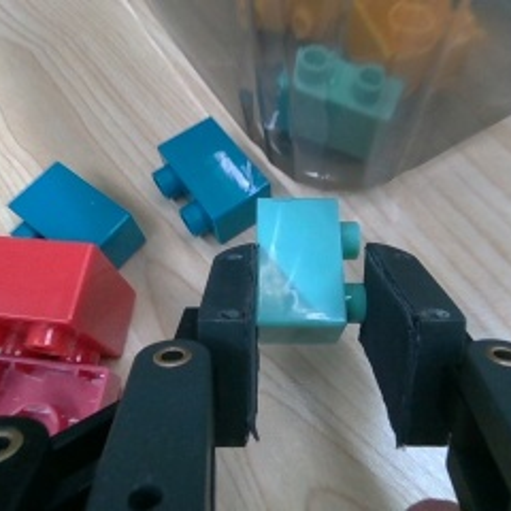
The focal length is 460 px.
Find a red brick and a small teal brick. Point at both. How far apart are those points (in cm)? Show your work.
Red brick: pixel (37, 292), depth ≈ 9.9 cm
Small teal brick: pixel (301, 273), depth ≈ 9.3 cm
Gap across the image ≈ 5.7 cm
Depth gap = 9.9 - 9.3 = 0.6 cm
Total distance = √(gap across the image² + depth gap²) = √(5.7² + 0.6²) = 5.7 cm
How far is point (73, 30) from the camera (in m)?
0.181
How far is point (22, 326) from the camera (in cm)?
10.2
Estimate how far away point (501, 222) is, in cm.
13.7
